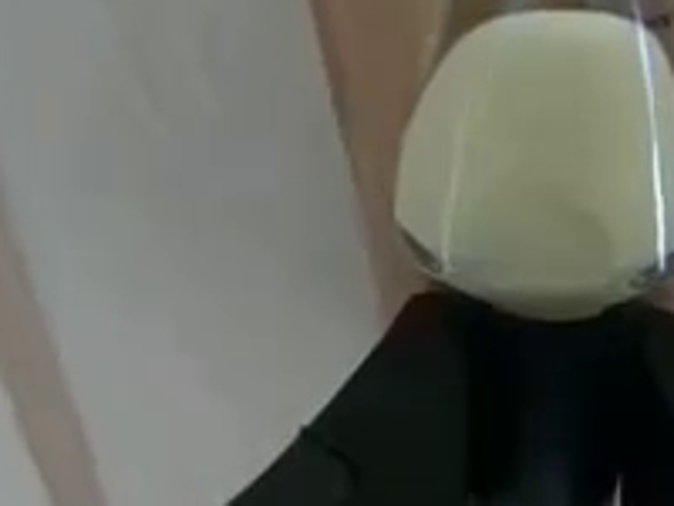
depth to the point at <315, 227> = 9.9cm
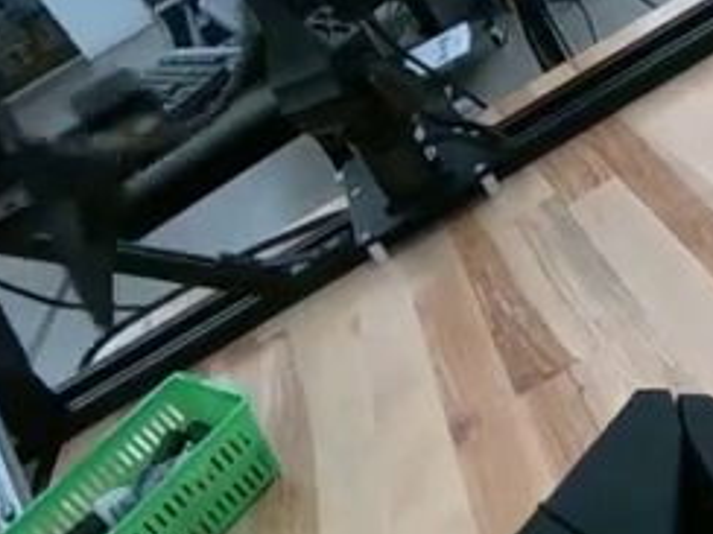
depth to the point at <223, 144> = 119.2cm
